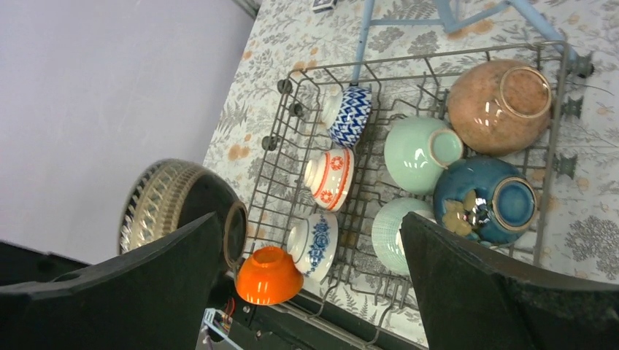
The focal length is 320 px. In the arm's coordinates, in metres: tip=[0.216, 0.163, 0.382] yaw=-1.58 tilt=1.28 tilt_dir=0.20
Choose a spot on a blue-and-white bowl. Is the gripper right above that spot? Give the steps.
Blue-and-white bowl: pixel (347, 109)
Spot straight below the gripper: (468, 264)
Offset right in the image ≈ -0.128 m
Offset up in the image ≈ 0.248 m
Image right, in the arm's axes = (cos(yaw), sin(yaw)) = (cos(-1.58), sin(-1.58)) = (-0.009, -1.000)
Image up, in the arm's axes = (-sin(yaw), cos(yaw)) = (1.000, -0.009)
Move = offset right * image right + offset up * image up = -0.128 * (-0.009, -1.000) + 0.248 * (1.000, -0.009) = (0.249, 0.126) m
Target = tip + move = (0.216, 0.163) + (0.249, 0.126) = (0.465, 0.289) m
Distance to move = sqrt(0.249^2 + 0.126^2) = 0.279 m
Lined up (within 0.02 m)? 0.279 >= 0.02, so no
